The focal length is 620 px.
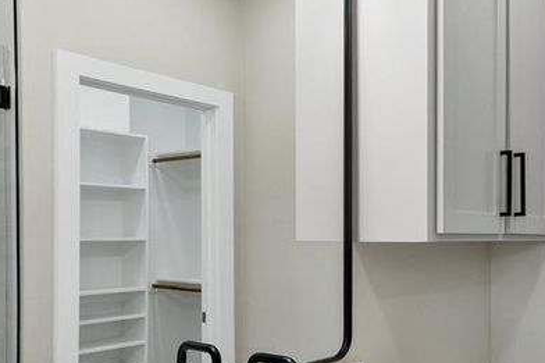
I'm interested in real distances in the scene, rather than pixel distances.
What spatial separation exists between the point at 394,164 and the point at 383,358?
0.58 metres

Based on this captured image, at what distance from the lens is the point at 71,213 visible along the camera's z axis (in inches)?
44.6

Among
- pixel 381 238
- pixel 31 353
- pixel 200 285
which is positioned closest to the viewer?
pixel 31 353

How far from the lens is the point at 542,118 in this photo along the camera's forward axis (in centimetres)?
193

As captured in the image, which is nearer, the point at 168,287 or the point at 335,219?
the point at 168,287

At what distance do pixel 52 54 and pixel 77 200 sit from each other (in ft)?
0.79

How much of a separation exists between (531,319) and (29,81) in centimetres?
172

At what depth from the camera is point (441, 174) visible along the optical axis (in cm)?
146

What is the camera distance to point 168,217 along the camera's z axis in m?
1.26

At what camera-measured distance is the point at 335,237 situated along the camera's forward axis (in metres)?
1.60

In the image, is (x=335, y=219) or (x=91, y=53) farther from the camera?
(x=335, y=219)

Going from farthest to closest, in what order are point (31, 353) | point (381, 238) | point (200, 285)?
point (381, 238)
point (200, 285)
point (31, 353)

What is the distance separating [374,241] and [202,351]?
527 mm

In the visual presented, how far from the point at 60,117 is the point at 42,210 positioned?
0.52 feet

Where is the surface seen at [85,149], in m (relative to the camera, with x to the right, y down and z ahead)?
(-0.31, -0.05, 1.16)

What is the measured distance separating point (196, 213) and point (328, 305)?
1.54 ft

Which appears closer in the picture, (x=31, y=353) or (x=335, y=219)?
(x=31, y=353)

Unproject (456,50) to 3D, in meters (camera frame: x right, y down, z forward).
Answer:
(0.46, -0.33, 1.53)

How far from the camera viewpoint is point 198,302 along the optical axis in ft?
4.29

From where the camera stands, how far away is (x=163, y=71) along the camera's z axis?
1305 millimetres

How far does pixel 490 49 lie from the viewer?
167cm

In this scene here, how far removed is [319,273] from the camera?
5.14 ft

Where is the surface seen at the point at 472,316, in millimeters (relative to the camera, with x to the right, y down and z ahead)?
(714, 484, 2104)
